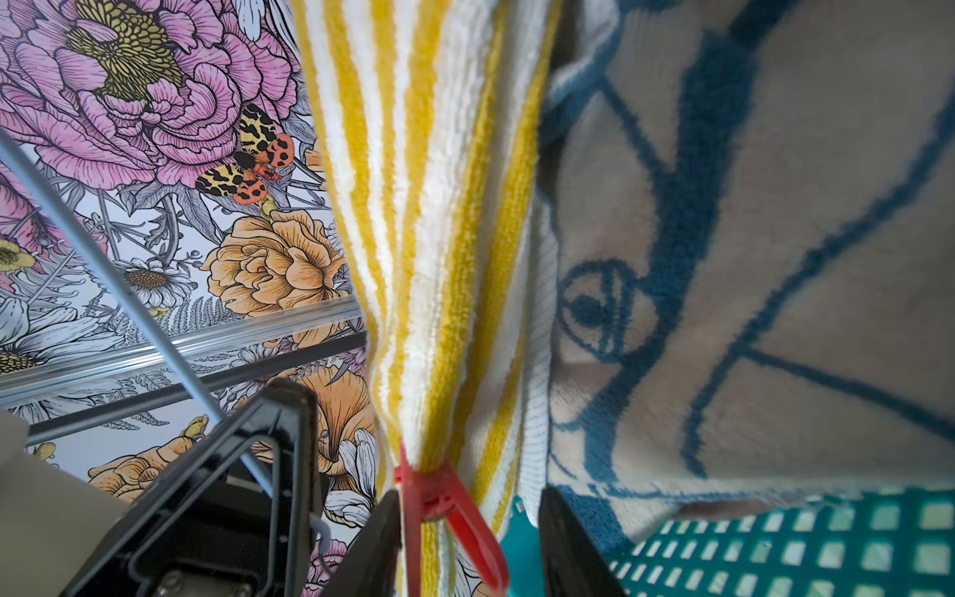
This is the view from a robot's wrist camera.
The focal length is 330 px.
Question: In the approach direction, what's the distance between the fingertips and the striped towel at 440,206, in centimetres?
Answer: 1.5 cm ahead.

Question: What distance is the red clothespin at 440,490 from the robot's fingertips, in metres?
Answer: Approximately 0.009 m.

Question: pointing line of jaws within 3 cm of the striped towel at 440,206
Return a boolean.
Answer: False

